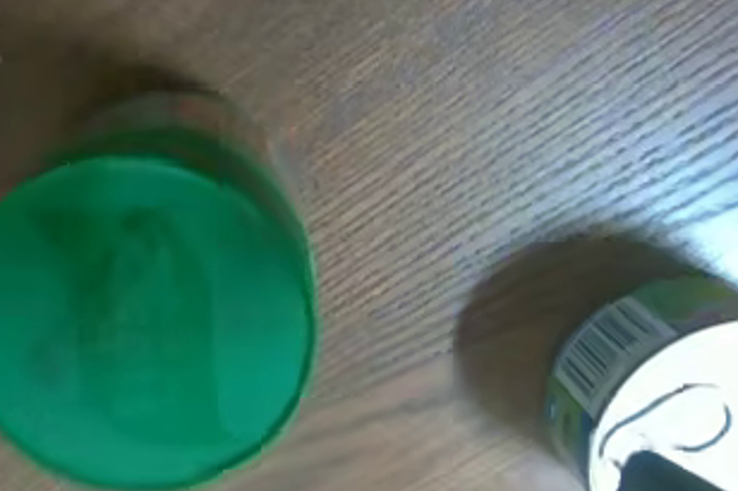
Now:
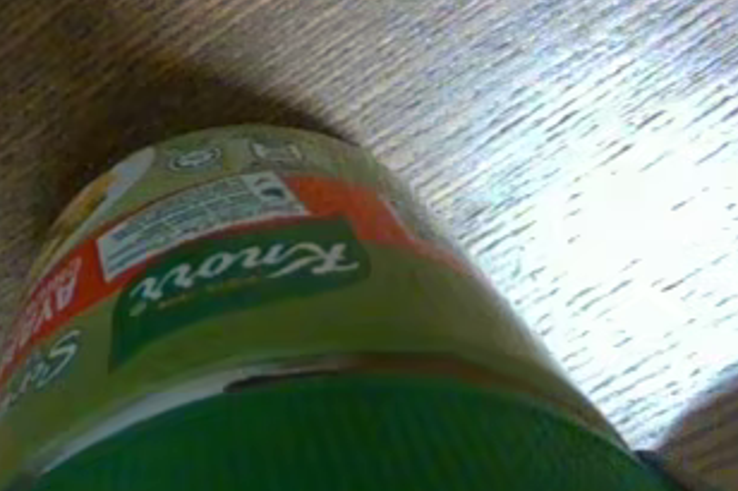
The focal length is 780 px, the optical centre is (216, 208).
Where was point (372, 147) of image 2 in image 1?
[245, 105]
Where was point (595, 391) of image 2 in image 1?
[410, 265]
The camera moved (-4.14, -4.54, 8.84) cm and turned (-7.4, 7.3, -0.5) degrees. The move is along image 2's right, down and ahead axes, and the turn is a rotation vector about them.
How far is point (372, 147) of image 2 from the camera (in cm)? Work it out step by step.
Same point in image 1: (245, 105)
Lens distortion: small
Corrected for the turn = (245, 105) rotated by (7.4, -7.3, 0.5) degrees = (146, -1)
Disparity in x = 146 − 372 = -226 px
Pixels from centre = 146 − 216 = -70 px
Depth = (focal length × move right − pixels from centre × move ahead) ÷ disparity = (780 × (-4.14) − (-70) × 8.84) ÷ (-226) = (-3229.2 − (-618.8)) ÷ (-226) = -2610.4 ÷ (-226) = 11.6 cm
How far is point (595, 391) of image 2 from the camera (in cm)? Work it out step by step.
Same point in image 1: (410, 265)
Lens distortion: small
Corrected for the turn = (410, 265) rotated by (7.4, -7.3, 0.5) degrees = (307, 165)
Disparity in x = 307 − 595 = -288 px
Pixels from centre = 307 − 216 = 91 px
Depth = (focal length × move right − pixels from centre × move ahead) ÷ disparity = (780 × (-4.14) − 91 × 8.84) ÷ (-288) = (-3229.2 − 804.44) ÷ (-288) = -4033.64 ÷ (-288) = 14.0 cm
